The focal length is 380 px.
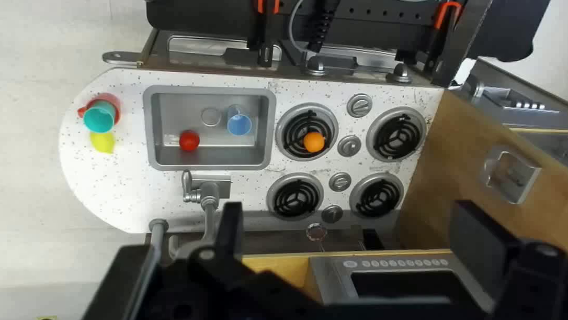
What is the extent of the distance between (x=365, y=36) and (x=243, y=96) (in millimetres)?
312

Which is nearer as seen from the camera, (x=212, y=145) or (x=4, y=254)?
(x=212, y=145)

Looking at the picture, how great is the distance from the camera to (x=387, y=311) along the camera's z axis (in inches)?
3.60

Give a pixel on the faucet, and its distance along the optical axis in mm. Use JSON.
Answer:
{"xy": [209, 196], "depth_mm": 748}

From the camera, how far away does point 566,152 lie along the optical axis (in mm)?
569

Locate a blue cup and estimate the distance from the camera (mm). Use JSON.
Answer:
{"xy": [239, 122], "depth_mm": 755}

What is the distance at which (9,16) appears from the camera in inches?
42.96

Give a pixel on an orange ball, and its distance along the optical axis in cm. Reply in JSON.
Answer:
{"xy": [314, 142], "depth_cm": 76.2}

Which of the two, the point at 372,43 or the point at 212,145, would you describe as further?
the point at 212,145

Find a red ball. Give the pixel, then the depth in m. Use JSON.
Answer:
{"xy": [189, 141], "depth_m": 0.802}

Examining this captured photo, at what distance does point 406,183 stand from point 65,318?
5.508ft

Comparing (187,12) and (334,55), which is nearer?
(187,12)

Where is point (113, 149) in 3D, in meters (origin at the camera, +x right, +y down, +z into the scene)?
(-0.336, -0.020, 0.754)

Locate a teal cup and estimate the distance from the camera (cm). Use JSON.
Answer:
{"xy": [100, 117], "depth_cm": 65.9}

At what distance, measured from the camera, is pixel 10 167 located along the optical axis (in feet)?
4.34

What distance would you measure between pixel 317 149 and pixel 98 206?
1.578ft

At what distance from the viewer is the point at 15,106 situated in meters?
1.22

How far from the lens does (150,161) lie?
776 millimetres

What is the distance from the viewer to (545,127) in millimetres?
644

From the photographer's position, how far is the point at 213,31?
1.749 ft

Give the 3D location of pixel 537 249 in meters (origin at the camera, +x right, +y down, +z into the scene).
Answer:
(0.077, 0.027, 0.116)

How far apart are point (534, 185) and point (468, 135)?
159 mm
